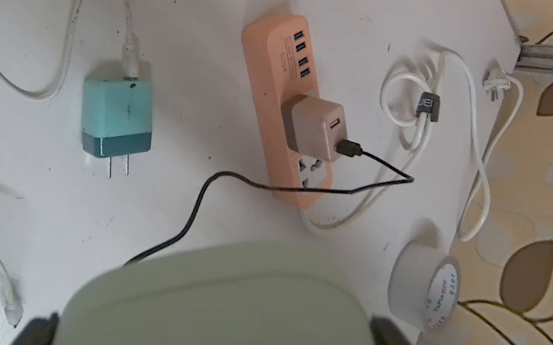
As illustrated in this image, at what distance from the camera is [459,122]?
691 millimetres

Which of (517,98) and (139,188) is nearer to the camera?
(139,188)

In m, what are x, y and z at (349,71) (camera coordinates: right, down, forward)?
(0.071, -0.099, 0.487)

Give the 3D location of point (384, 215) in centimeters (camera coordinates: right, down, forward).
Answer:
(12.1, 4.0, 59.9)

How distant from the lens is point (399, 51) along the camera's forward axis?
546 millimetres

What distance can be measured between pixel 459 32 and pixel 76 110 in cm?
52.5

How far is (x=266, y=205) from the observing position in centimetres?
44.3

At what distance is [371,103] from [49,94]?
0.350m

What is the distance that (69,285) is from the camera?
32.1cm

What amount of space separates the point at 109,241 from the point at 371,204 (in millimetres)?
321

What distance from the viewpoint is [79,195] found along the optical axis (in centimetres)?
30.8

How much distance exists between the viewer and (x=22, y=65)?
0.844 ft

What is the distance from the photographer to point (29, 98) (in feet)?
0.873

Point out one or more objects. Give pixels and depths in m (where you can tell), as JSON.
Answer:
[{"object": "teal charger", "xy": [118, 117], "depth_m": 0.285}, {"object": "black cable", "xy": [196, 210]}, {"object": "orange power strip", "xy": [285, 108], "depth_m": 0.383}]

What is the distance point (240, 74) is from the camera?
1.255 feet

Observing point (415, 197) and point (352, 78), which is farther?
point (415, 197)

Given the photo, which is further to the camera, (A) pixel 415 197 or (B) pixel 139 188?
(A) pixel 415 197

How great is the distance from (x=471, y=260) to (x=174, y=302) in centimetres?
79.3
